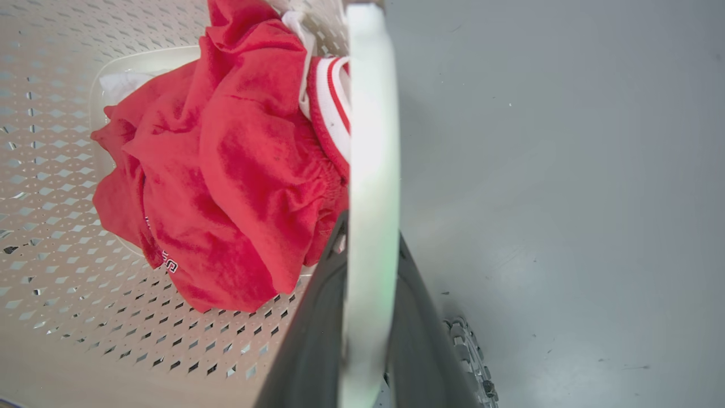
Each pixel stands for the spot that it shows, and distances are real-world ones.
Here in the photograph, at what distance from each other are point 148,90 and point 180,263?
0.146 m

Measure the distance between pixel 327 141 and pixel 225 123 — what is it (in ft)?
0.195

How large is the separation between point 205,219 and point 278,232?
5.8 centimetres

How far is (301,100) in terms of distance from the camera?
178 mm

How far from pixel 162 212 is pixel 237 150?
0.292ft

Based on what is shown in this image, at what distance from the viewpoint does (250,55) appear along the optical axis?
0.551 feet

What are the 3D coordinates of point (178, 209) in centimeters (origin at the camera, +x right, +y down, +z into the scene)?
(-12.7, 0.6, 19.3)

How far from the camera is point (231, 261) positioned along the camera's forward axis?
195 mm

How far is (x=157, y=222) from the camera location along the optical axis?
0.664 feet

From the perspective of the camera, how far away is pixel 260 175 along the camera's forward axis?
0.167m

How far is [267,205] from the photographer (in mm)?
167

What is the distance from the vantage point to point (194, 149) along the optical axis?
18.9 centimetres

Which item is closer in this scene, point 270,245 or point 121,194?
point 270,245

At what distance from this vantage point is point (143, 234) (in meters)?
0.227

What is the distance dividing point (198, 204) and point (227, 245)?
3.4 centimetres

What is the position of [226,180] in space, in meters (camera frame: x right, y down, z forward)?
(-0.077, -0.012, 0.160)

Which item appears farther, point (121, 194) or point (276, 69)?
point (121, 194)

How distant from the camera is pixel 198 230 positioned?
0.635 feet

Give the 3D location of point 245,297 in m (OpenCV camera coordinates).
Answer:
(-0.081, 0.068, 0.196)
